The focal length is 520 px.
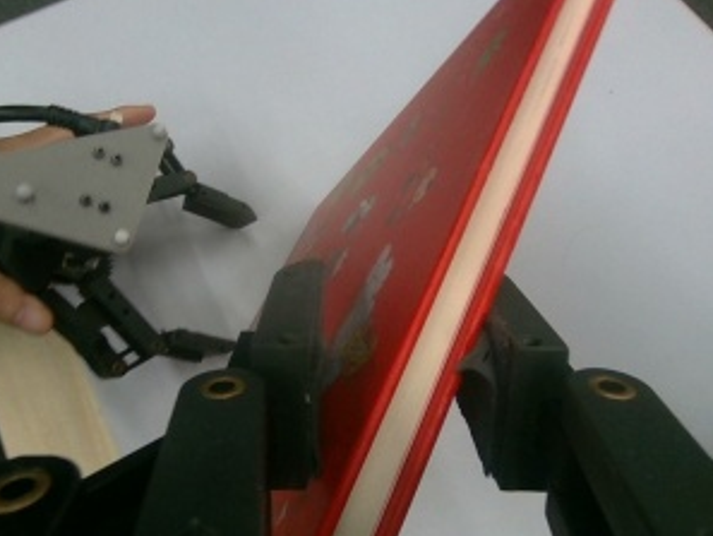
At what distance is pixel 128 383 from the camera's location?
29.9 centimetres

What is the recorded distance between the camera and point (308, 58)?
0.38 meters

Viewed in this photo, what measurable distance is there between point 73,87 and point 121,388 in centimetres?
22.2

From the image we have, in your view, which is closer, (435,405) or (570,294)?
(435,405)

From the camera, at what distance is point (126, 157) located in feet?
0.67

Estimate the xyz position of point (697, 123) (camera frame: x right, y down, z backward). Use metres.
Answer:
(0.240, -0.101, -0.372)

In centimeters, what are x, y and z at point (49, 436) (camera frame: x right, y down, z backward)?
(-18.7, 10.2, -30.8)

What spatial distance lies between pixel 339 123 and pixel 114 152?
190 mm

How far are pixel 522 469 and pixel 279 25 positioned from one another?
0.39 m

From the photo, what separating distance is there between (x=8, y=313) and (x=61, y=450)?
0.13 metres

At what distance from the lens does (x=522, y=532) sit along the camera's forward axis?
0.923 ft

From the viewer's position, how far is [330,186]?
1.137 feet

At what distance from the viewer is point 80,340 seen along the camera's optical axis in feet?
0.78

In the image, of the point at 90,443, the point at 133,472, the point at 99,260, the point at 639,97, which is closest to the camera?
the point at 133,472

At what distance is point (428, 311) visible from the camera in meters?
0.08

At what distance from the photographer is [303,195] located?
344 mm

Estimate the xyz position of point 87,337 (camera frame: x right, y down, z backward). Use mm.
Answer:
(-125, 32, -238)

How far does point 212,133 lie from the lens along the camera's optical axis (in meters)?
0.36

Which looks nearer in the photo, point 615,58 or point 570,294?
point 570,294

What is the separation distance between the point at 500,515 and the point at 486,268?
0.25 meters

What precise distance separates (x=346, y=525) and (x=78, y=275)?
0.21 meters

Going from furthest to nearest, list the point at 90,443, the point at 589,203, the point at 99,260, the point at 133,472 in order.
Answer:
the point at 589,203 > the point at 90,443 > the point at 99,260 > the point at 133,472

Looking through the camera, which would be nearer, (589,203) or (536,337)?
(536,337)
